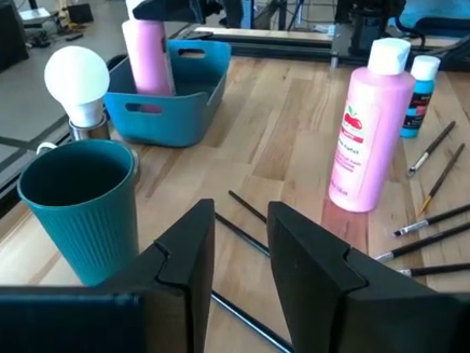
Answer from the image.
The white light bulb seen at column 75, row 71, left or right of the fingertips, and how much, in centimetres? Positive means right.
-13.4
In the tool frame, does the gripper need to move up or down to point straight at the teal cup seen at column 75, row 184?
down
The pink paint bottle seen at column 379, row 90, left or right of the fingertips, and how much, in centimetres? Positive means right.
12.1
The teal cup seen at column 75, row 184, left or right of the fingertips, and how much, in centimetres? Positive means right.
-12.4
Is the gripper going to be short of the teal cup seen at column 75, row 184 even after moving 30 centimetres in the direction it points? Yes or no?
no
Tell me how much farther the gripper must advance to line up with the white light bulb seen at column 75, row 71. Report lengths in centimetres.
22.8
